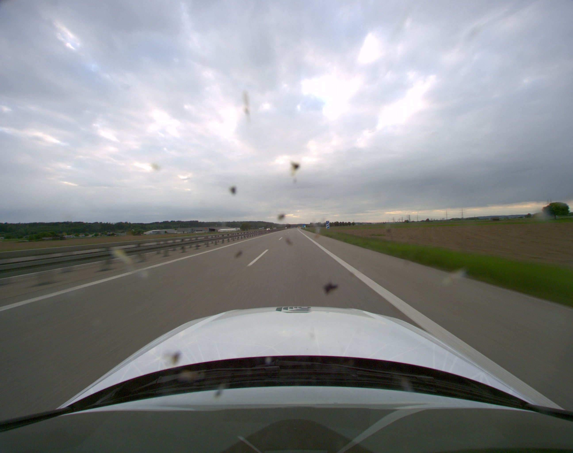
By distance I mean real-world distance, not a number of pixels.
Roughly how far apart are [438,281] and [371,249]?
27.8 feet

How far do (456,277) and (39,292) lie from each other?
1109 cm

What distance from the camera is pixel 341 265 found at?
8.39 m

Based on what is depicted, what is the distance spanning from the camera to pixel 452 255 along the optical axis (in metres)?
7.60

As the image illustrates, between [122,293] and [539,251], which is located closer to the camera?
[122,293]

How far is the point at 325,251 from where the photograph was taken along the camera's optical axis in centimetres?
1323

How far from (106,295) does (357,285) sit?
19.9 ft

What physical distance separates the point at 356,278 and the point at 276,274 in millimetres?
2475

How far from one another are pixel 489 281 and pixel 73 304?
32.0 feet

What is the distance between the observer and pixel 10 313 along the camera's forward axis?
13.2 feet

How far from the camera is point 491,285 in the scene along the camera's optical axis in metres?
5.31

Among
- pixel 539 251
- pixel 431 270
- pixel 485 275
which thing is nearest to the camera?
pixel 485 275

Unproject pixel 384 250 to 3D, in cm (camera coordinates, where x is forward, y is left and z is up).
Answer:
(1222, -536, -144)

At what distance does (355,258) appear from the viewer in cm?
1023

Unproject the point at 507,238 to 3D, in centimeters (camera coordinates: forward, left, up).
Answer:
(2992, -3031, -179)

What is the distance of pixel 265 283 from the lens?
228 inches

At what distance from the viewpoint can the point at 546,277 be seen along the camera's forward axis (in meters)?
4.69

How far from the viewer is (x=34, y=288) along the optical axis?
19.4 feet

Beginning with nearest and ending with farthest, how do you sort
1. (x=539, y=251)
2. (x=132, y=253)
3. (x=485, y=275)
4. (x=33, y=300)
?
(x=33, y=300)
(x=485, y=275)
(x=132, y=253)
(x=539, y=251)

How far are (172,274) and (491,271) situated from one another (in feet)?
31.1

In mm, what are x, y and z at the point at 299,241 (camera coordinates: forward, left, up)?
(22967, -998, -1707)

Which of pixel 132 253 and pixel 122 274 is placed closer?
pixel 122 274

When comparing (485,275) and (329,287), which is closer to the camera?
(329,287)
